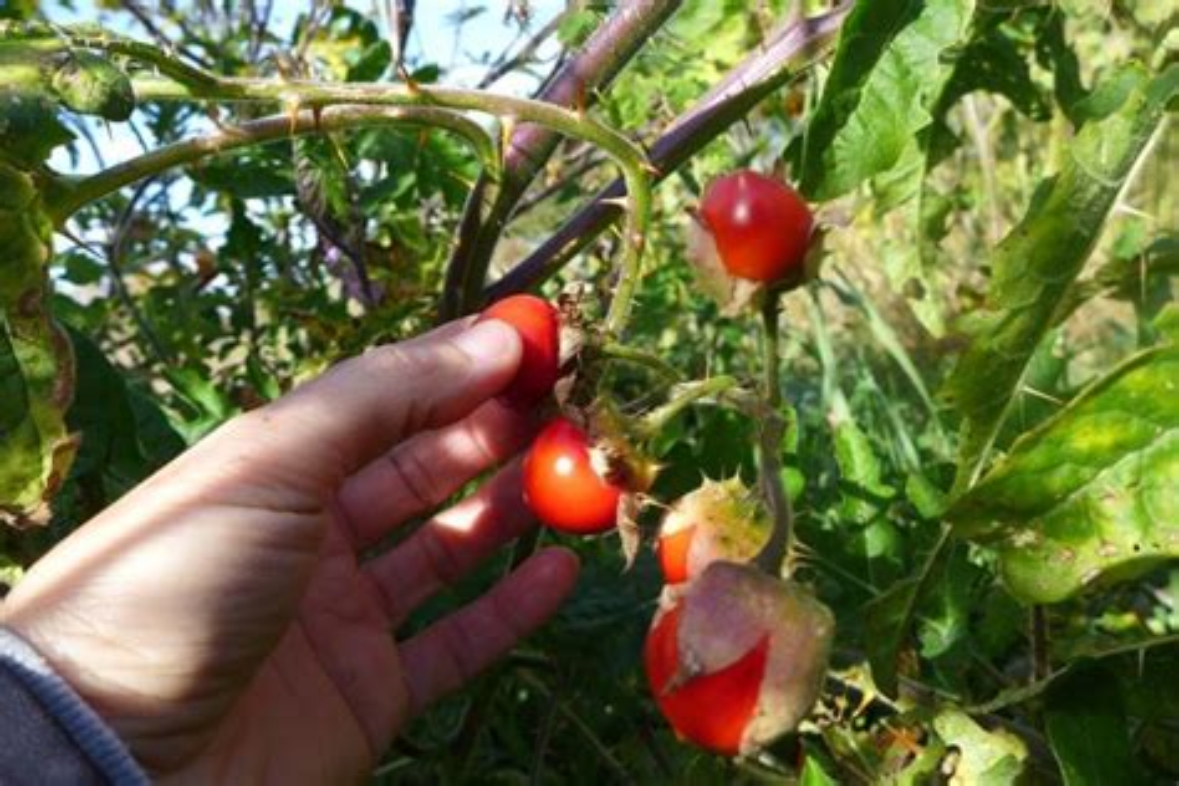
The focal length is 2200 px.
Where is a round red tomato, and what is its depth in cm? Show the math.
Location: (705, 692)
Edge pixels: (647, 635), (744, 732)
Apparent size = √((744 − 647)² + (732 − 635)²) = 137 px
True size ≈ 2.5 cm
Distance = focal length × true size / apparent size = 2200 × 2.5 / 137 = 40.1 cm
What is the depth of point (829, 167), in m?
0.457
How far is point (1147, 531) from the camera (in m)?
0.418
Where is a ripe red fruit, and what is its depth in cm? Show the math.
Location: (737, 657)
Edge pixels: (677, 732), (797, 585)
Apparent size = √((797 − 677)² + (732 − 585)²) = 190 px
True size ≈ 3.5 cm
Distance = focal length × true size / apparent size = 2200 × 3.5 / 190 = 40.5 cm
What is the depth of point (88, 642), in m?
0.482
